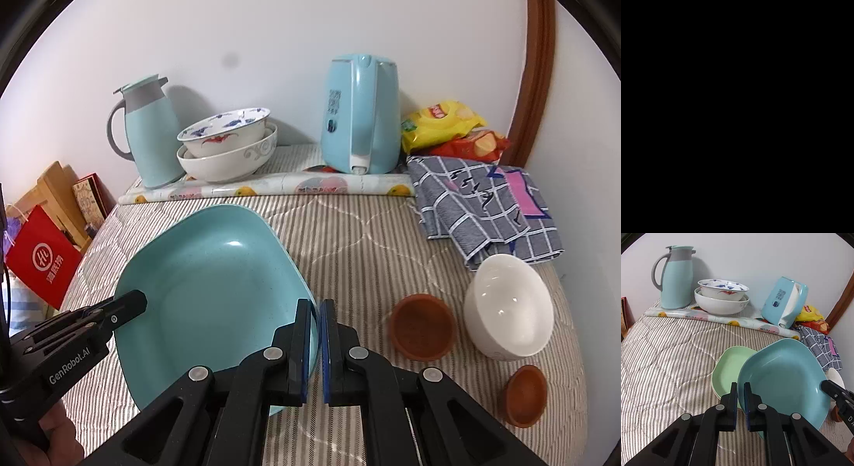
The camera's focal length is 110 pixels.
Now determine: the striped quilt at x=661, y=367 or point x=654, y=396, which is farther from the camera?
The striped quilt at x=661, y=367
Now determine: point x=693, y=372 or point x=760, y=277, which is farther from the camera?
Point x=760, y=277
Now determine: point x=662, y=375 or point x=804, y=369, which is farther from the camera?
Point x=662, y=375
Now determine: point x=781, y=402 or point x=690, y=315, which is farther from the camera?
Point x=690, y=315
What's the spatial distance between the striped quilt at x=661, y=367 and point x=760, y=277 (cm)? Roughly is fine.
~49 centimetres
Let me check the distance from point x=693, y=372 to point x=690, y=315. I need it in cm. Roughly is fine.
~19 centimetres
